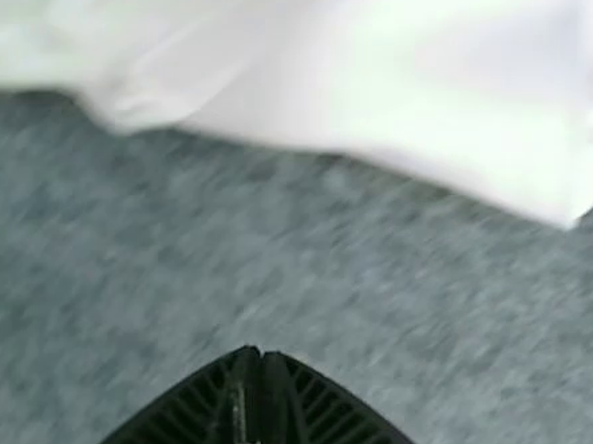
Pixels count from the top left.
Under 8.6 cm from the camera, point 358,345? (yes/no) no
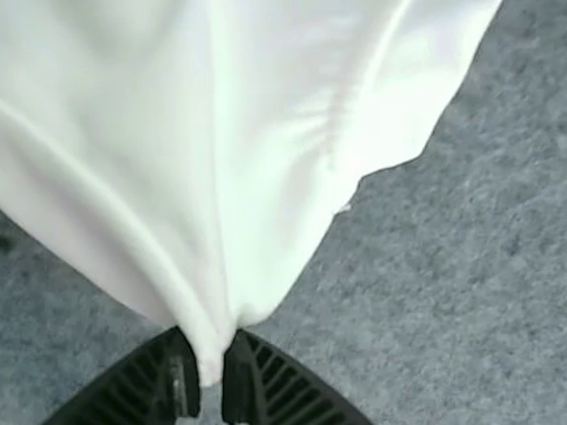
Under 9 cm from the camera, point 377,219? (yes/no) no
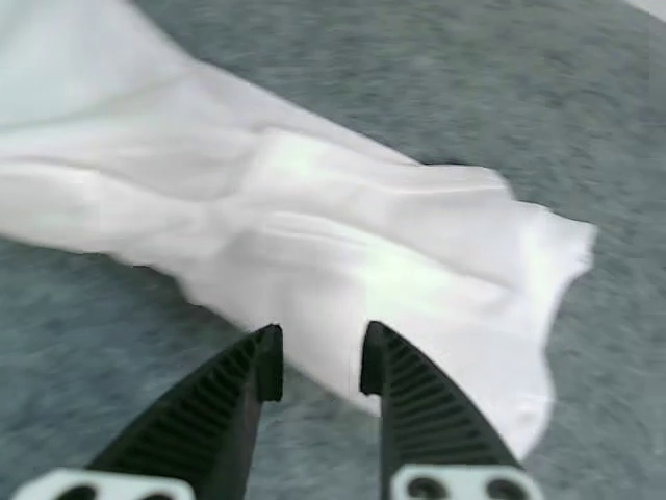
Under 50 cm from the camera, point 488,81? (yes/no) yes
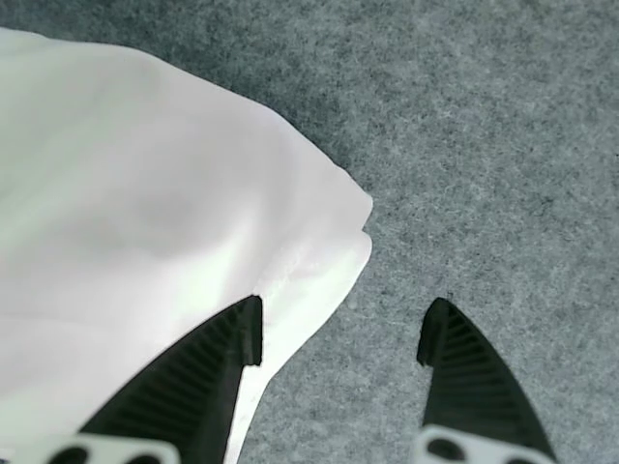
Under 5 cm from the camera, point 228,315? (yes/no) no
